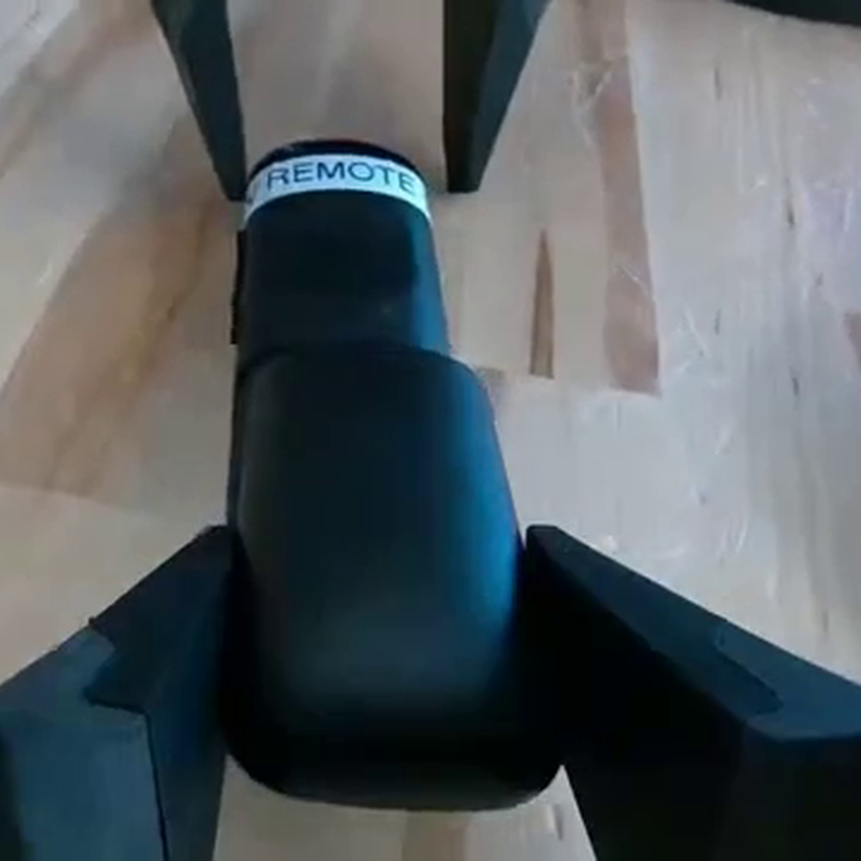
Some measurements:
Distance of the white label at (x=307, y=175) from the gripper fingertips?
90 millimeters

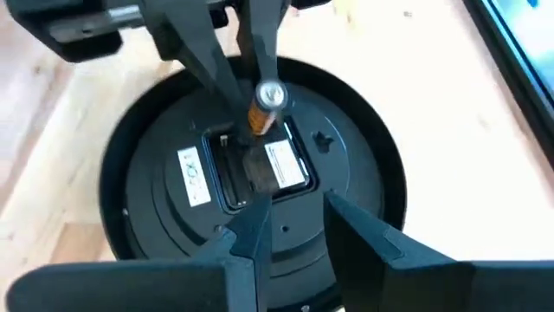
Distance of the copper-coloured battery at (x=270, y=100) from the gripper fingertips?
46 millimeters

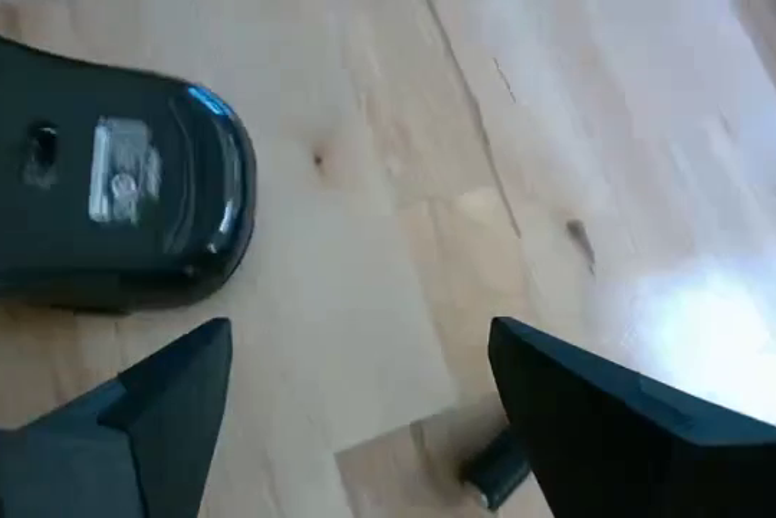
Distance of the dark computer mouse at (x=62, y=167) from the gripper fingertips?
80 millimeters

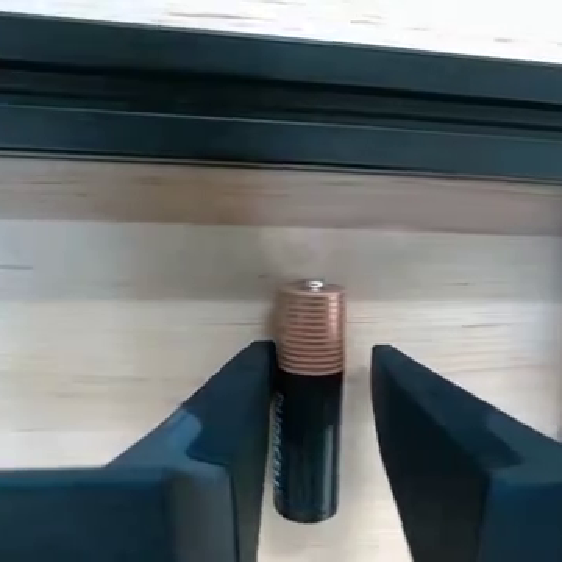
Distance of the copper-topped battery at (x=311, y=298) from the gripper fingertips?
21 millimeters

